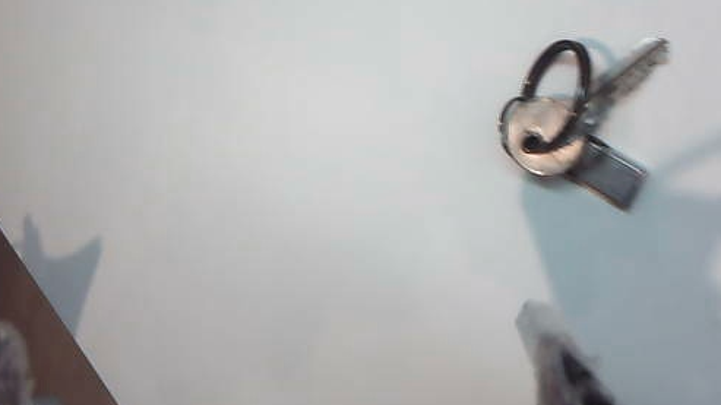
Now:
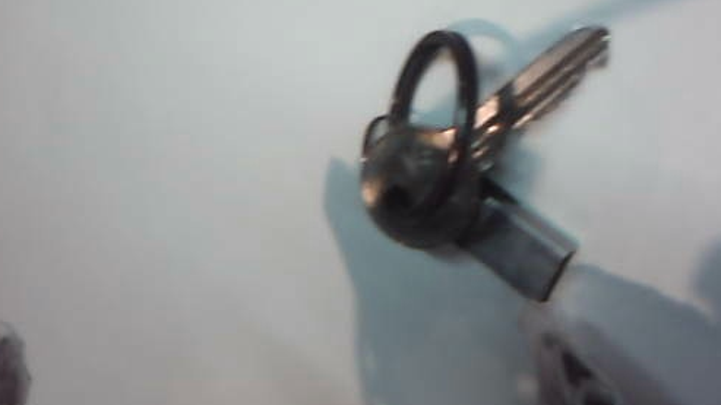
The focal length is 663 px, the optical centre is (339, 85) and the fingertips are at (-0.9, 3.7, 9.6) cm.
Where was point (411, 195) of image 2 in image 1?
[543, 135]
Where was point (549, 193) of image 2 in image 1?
[629, 141]
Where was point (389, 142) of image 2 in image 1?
[526, 106]
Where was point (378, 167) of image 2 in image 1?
[515, 125]
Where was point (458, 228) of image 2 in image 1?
[573, 162]
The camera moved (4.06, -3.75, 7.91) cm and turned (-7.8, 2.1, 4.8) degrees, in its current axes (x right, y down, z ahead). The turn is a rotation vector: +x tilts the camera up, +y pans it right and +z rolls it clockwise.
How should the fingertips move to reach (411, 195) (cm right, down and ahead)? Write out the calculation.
Match in image 1: (543, 135)
Lens distortion: small
Corrected for the turn = (543, 135) rotated by (7.8, -2.1, -4.8) degrees = (516, 29)
Shift in y = 29 - 195 = -166 px
Pixels from centre = 29 - 85 = -56 px
Depth = (focal length * move down - pixels from centre * move ahead) / shift = (663 * (-3.75) - (-56) * 7.91) / (-166) = (-2486.25 - (-442.96)) / (-166) = -2043.29 / (-166) = 12.3 cm
Right of the camera = (x - centre x) * depth / focal length = (411 - 339) * 12.3 / 663 = 1.3 cm
Down from the camera = (y - centre y) * depth / focal length = (195 - 85) * 12.3 / 663 = 2.0 cm
Offset = (right, down, depth) - fingertips = (1.3, 2.0, 12.3) - (-0.9, 3.7, 9.6) = (2.2, -1.7, 2.7) cm
Between the fingers? no
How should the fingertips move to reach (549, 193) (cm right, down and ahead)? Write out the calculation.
Match in image 1: (629, 141)
Lens distortion: small
Corrected for the turn = (629, 141) rotated by (7.8, -2.1, -4.8) degrees = (600, 27)
Shift in y = 27 - 193 = -166 px
Pixels from centre = 27 - 85 = -58 px
Depth = (focal length * move down - pixels from centre * move ahead) / shift = (663 * (-3.75) - (-58) * 7.91) / (-166) = (-2486.25 - (-458.78)) / (-166) = -2027.47 / (-166) = 12.2 cm
Right of the camera = (x - centre x) * depth / focal length = (549 - 339) * 12.2 / 663 = 3.9 cm
Down from the camera = (y - centre y) * depth / focal length = (193 - 85) * 12.2 / 663 = 2.0 cm
Offset = (right, down, depth) - fingertips = (3.9, 2.0, 12.2) - (-0.9, 3.7, 9.6) = (4.8, -1.7, 2.6) cm
Between the fingers? no
